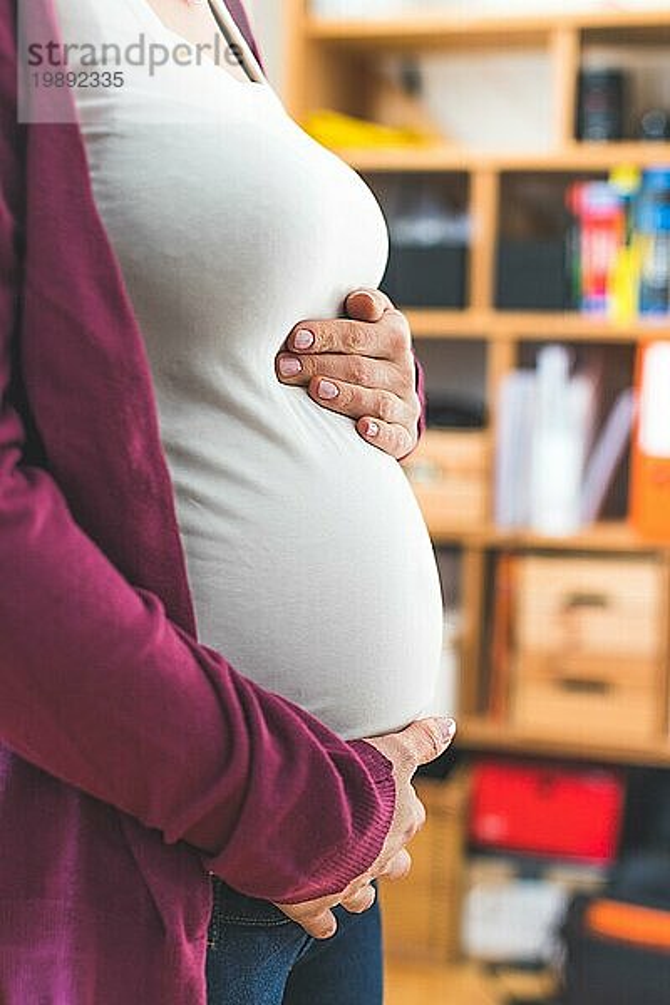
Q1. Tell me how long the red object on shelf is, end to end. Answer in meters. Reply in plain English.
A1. The length of the red object on shelf is about 0.31 m.

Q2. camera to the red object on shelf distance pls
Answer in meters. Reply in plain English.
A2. From the viewpoint of this photo, the red object on shelf is 4.86 m away.

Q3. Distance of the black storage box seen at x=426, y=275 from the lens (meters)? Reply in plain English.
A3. Looking through the camera, the black storage box seen at x=426, y=275 is about 4.80 m away.

